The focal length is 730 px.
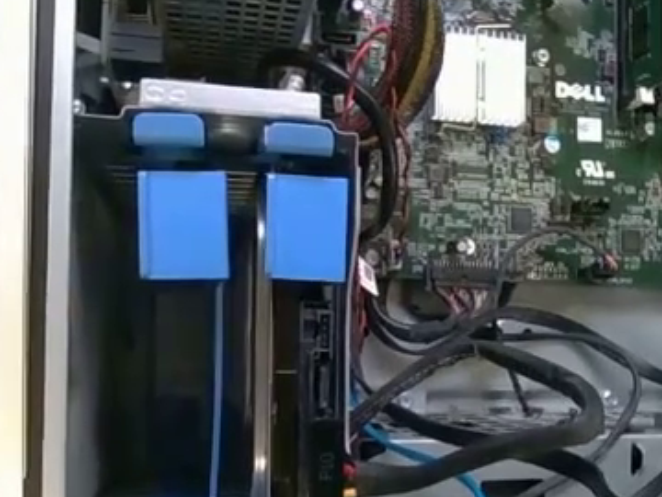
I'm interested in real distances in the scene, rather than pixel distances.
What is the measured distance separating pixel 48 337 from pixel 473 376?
0.719ft

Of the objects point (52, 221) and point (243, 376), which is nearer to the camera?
point (52, 221)

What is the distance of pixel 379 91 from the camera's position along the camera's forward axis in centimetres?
27.4

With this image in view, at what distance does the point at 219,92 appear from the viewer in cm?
18.4

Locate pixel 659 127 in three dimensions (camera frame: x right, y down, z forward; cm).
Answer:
(16.2, -5.9, 36.1)

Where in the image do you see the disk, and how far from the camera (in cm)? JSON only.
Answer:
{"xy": [308, 378], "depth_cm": 18.3}

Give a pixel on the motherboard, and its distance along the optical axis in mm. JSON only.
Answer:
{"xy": [578, 173], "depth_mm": 350}

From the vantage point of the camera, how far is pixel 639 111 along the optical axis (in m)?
0.358

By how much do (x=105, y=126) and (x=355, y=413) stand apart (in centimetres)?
10.0

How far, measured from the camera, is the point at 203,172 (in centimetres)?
18.0

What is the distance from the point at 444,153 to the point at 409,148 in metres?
0.017

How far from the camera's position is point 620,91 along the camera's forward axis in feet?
1.170

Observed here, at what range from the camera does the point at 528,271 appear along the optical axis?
340 mm

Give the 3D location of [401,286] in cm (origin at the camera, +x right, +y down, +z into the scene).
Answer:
(3.2, 1.7, 33.0)

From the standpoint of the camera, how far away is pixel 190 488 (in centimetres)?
25.1

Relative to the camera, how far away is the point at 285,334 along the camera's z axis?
18.4cm

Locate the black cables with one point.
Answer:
(559,378)

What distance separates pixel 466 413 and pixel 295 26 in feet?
0.596

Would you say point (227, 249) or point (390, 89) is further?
point (390, 89)
